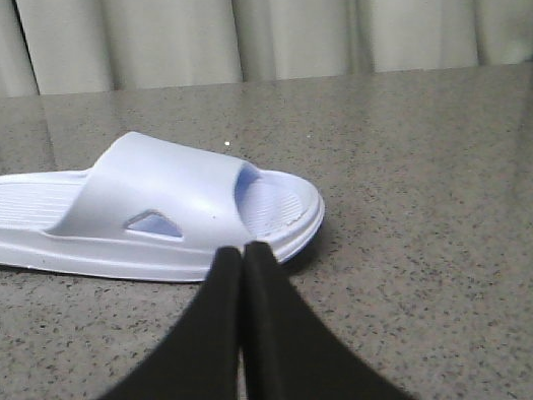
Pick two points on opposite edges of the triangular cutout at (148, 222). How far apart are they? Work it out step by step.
Actual size ≈ 2.5 cm
Edge pixels: (130, 219), (178, 227)
Apparent size = √((178 − 130)² + (227 − 219)²) = 49 px
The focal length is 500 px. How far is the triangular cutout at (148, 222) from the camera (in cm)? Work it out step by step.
Distance from the camera = focal length × actual size ÷ apparent size = 500 × 2.5 ÷ 49 = 25.5 cm
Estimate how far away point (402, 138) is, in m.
0.424
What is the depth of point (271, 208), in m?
0.296
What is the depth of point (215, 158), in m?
0.302
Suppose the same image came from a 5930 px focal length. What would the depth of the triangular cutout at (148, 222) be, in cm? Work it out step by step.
Distance from the camera = focal length × actual size ÷ apparent size = 5930 × 2.5 ÷ 49 = 302.6 cm
